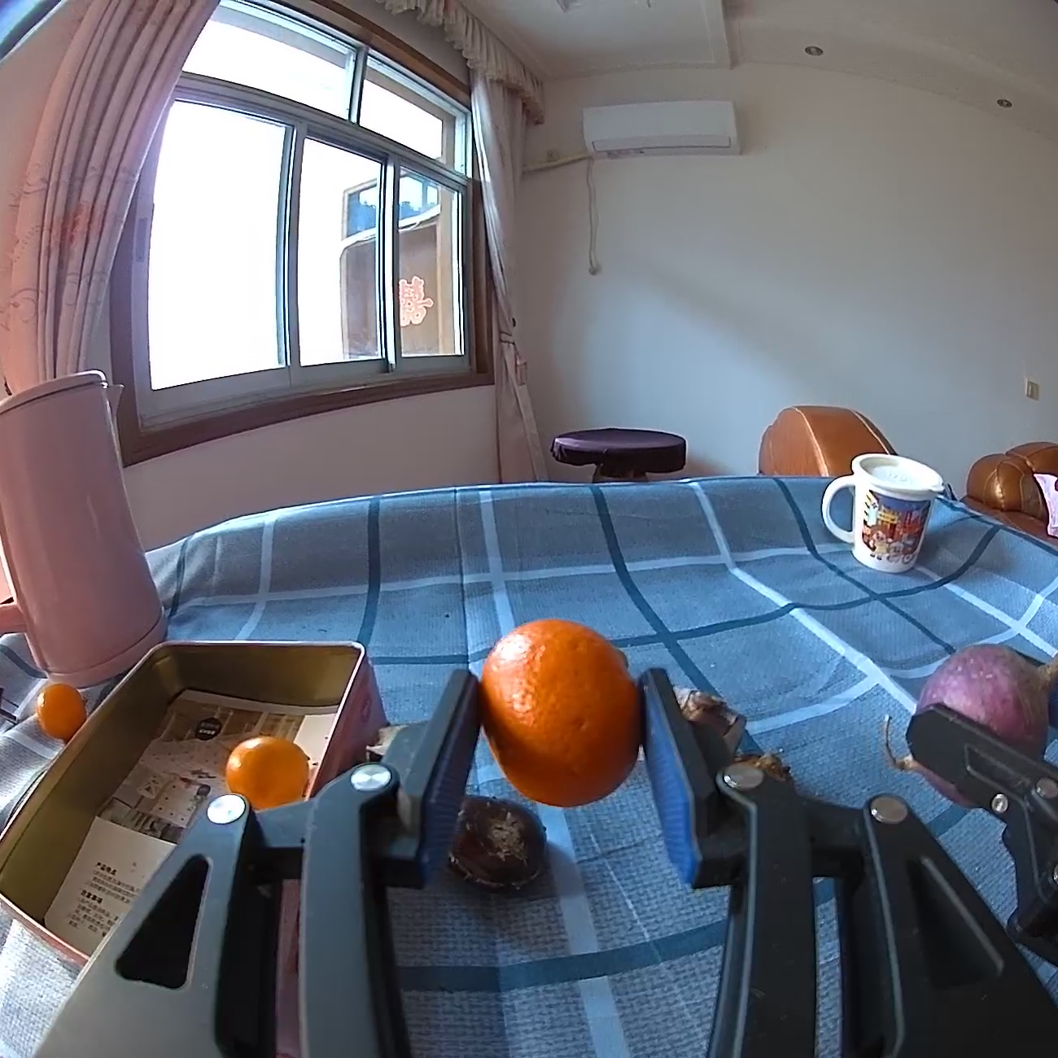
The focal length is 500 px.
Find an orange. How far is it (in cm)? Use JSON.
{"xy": [557, 719], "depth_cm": 10.1}
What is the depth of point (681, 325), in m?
2.273
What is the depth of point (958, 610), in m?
0.334
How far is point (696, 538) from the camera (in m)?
0.449
